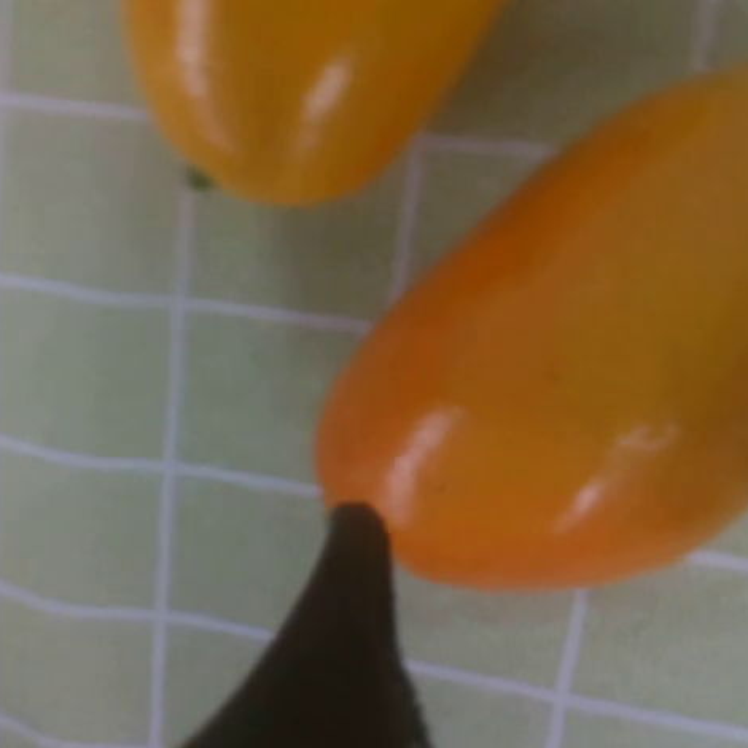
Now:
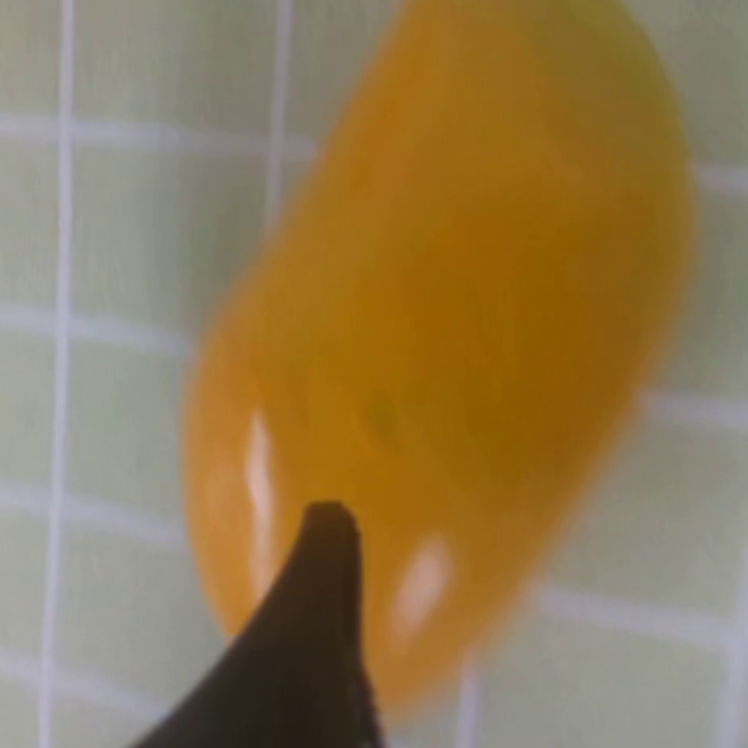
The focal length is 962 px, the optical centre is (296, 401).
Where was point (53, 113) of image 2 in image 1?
out of view
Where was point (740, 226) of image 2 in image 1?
out of view
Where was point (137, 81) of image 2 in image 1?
out of view
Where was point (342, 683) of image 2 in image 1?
on the gripper
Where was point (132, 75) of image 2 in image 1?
out of view
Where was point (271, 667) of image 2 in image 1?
on the gripper
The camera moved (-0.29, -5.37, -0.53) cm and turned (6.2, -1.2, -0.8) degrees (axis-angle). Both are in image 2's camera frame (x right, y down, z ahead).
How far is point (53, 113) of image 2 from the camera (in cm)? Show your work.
Same point in image 1: out of view, so can't triangulate
Estimated depth ~ 25.6 cm
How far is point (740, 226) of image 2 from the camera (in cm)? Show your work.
Same point in image 1: out of view, so can't triangulate
Estimated depth ~ 20.6 cm
